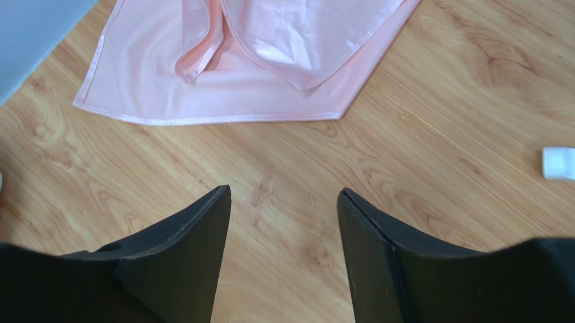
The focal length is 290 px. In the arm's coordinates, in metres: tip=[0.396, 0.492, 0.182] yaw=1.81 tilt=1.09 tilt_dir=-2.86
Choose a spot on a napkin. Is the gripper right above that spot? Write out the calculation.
Napkin: at (257, 61)
Where the gripper would land: (297, 207)
Error right in the image ≈ -0.043 m
Error up in the image ≈ 0.164 m
Image right, in the arm's axes = (cos(yaw), sin(yaw)) = (cos(1.81), sin(1.81)) = (-0.237, 0.972)
Image up, in the arm's axes = (-sin(yaw), cos(yaw)) = (-0.972, -0.237)
Move = error right × image right + error up × image up = -0.043 × (-0.237, 0.972) + 0.164 × (-0.972, -0.237) = (-0.149, -0.081) m
Goal = tip + move = (0.396, 0.492) + (-0.149, -0.081) = (0.247, 0.411) m
Length of the move = √((-0.149)² + (-0.081)²) = 0.170 m
Lined up (within 0.02 m)? 0.170 ≥ 0.02, so no
